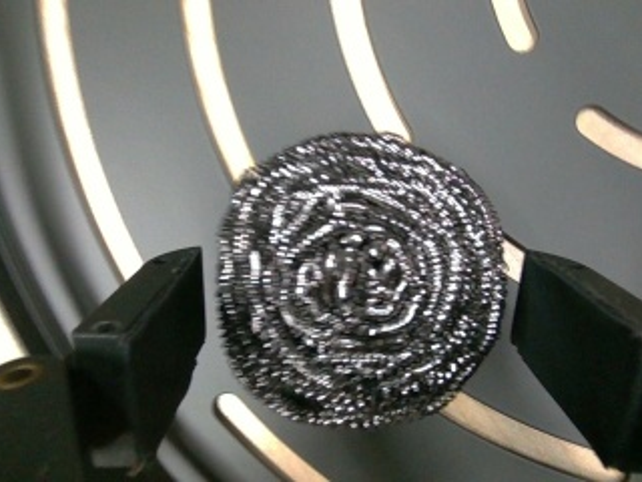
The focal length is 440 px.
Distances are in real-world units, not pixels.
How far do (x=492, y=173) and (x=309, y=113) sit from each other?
0.050m

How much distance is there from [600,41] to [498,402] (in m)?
0.095

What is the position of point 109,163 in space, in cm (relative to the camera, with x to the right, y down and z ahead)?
(-5.8, -2.1, 11.9)

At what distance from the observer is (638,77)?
0.357 feet

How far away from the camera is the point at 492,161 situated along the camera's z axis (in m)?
0.112

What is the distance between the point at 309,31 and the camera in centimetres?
11.4

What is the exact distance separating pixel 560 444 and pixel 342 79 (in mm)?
111

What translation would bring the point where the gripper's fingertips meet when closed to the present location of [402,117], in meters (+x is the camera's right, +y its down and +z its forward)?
(0.013, -0.040, 0.000)

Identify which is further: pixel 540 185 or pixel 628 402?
pixel 540 185

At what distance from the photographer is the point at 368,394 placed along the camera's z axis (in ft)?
0.276

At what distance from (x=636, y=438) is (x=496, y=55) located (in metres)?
0.090

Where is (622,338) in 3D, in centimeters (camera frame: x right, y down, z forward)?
(4.5, 1.4, 6.4)

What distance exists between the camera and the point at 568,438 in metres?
0.113

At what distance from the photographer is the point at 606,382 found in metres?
0.067

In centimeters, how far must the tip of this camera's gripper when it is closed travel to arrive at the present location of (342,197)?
4.4

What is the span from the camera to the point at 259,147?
116 mm

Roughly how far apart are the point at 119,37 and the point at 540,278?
12.0cm

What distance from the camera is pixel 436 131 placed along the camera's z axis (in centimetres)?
11.3

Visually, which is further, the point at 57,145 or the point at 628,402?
the point at 57,145

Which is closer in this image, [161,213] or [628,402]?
[628,402]

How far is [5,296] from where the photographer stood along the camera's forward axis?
12.2 cm

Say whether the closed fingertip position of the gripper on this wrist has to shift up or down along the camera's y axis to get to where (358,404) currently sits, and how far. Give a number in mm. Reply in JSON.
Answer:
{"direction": "down", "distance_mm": 23}

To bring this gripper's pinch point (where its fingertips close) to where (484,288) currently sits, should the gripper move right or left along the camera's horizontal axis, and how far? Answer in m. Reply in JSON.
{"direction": "right", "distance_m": 0.019}

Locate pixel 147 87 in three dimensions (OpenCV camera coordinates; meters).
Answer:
(-0.047, -0.042, 0.117)

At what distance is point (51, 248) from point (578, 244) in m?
0.141
